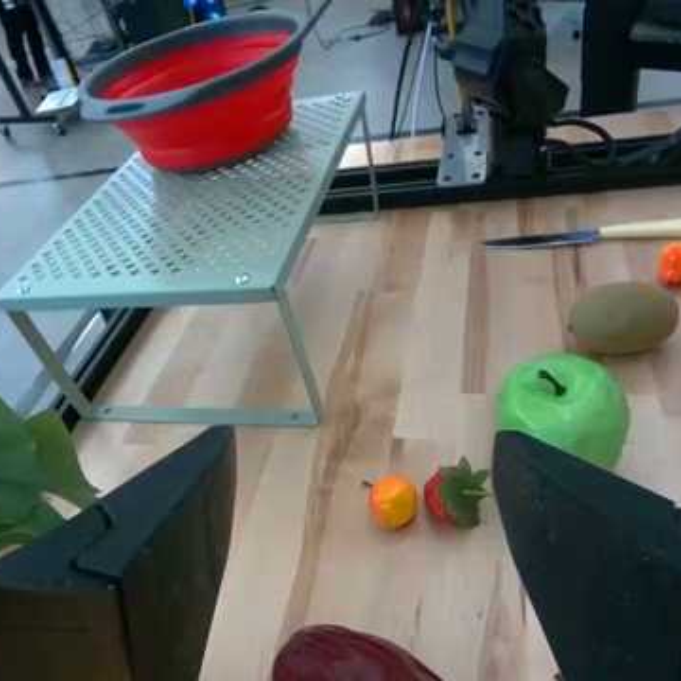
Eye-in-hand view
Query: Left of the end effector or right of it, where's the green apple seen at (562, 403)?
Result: right
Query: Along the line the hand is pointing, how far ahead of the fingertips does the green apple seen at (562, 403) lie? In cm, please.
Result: 21.2
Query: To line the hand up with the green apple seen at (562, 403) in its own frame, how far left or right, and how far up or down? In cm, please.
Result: 12.9 right, 9.1 down
